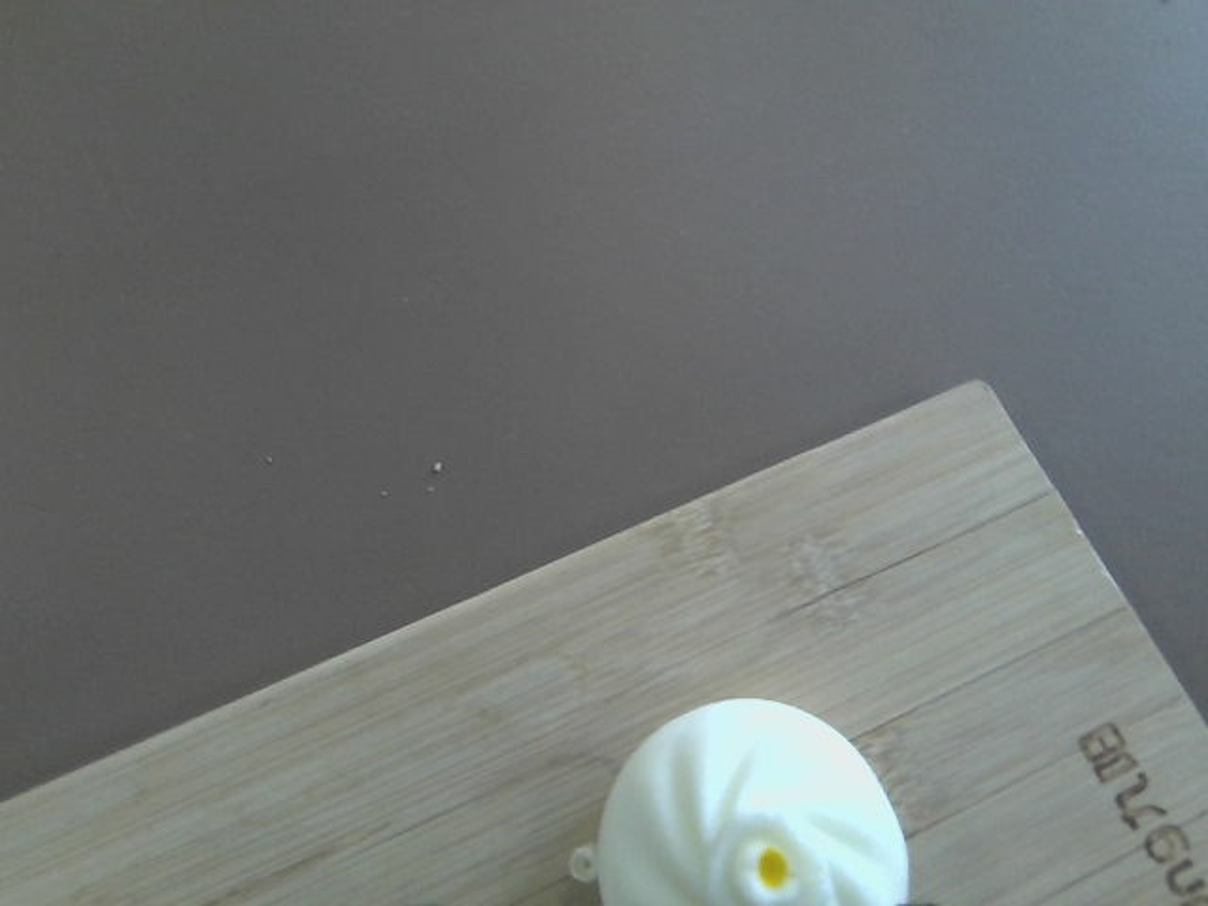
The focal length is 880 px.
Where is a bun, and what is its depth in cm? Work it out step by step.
Location: (755, 816)
Opposite edges: (606, 802), (889, 802)
Apparent size = 889 - 606 = 283 px
Actual size ≈ 5.5 cm
Depth = focal length * actual size / apparent size = 880 * 5.5 / 283 = 17.1 cm
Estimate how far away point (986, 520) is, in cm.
21.4
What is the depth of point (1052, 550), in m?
0.211
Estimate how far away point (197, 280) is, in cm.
25.2
